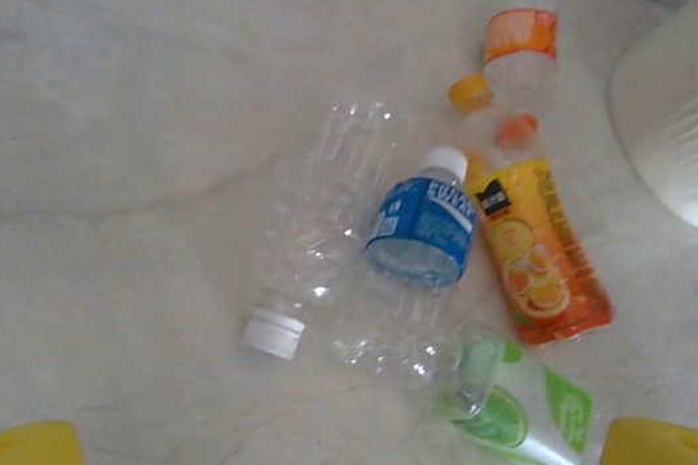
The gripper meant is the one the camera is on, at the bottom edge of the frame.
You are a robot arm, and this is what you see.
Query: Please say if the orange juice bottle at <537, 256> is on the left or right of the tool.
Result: Right.
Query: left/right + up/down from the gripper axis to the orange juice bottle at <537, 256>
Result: Right by 134 mm / down by 84 mm.
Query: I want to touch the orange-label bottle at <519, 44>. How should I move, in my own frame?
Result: Right by 149 mm / up by 39 mm / forward by 383 mm.
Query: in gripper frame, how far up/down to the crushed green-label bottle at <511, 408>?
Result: Down by 137 mm.
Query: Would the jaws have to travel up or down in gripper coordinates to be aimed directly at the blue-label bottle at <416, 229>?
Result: Down.
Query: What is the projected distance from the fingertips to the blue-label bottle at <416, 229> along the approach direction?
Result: 210 mm.
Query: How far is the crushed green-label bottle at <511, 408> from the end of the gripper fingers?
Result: 230 mm.
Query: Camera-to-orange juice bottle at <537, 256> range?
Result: 349 mm.
